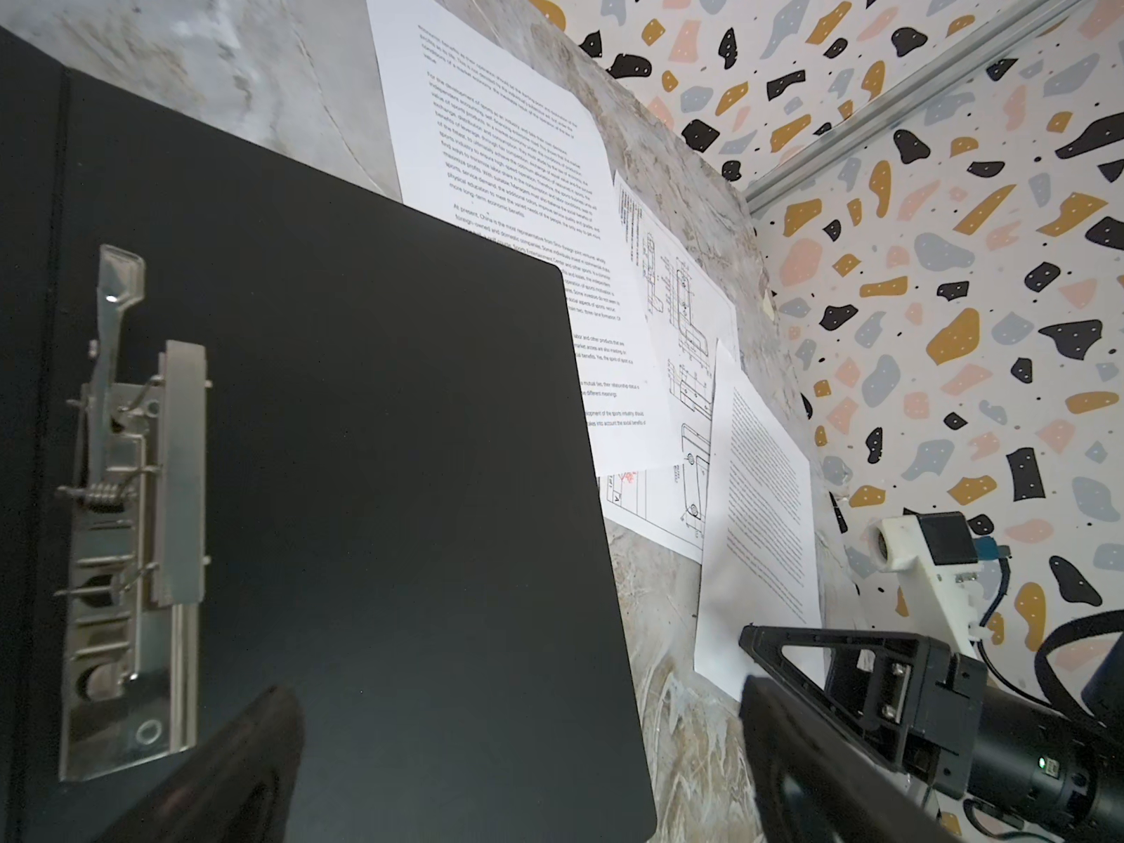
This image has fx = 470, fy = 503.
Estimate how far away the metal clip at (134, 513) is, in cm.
12.8
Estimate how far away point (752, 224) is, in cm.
65.5
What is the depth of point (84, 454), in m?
0.131
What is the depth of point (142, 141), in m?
0.163
